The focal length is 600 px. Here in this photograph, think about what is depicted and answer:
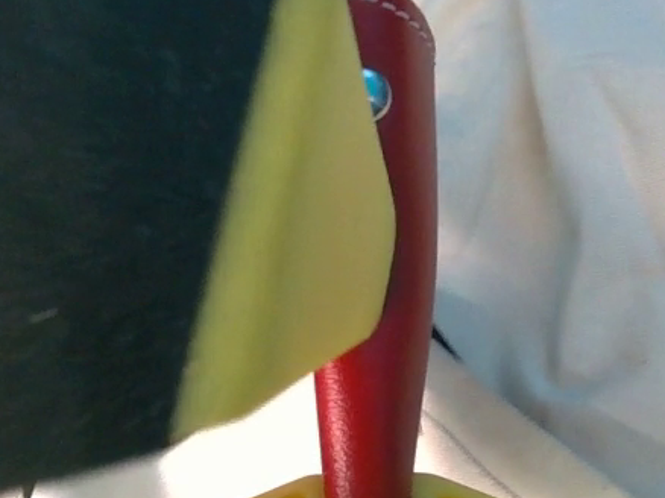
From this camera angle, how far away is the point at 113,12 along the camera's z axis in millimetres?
37

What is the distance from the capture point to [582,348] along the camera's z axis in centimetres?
16.1

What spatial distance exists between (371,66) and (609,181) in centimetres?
12.0

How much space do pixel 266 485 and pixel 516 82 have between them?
0.165m

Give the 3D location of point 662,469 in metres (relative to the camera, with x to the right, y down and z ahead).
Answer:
(0.085, 0.057, 0.144)

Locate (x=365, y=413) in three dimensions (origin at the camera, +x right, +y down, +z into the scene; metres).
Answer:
(0.004, 0.021, 0.073)

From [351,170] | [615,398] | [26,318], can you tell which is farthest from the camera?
[615,398]

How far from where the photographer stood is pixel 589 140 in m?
0.179

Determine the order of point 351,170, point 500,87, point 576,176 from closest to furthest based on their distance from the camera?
point 351,170, point 576,176, point 500,87

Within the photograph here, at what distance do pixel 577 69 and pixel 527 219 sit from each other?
0.053 meters

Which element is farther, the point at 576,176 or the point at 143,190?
the point at 576,176

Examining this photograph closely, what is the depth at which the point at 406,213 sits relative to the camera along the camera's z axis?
77 mm

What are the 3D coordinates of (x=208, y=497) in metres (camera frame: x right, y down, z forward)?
(-0.049, 0.098, 0.230)

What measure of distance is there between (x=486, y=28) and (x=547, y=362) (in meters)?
0.133

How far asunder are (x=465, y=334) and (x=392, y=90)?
4.50 inches

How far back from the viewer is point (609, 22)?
0.643ft

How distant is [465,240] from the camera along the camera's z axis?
0.192m

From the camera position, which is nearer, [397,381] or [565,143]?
[397,381]

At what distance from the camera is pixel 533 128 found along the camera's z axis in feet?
0.635

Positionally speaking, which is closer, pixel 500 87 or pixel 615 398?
pixel 615 398

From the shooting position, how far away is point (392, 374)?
0.244 feet

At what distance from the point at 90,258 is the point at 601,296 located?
157mm

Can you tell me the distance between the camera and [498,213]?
0.192 meters
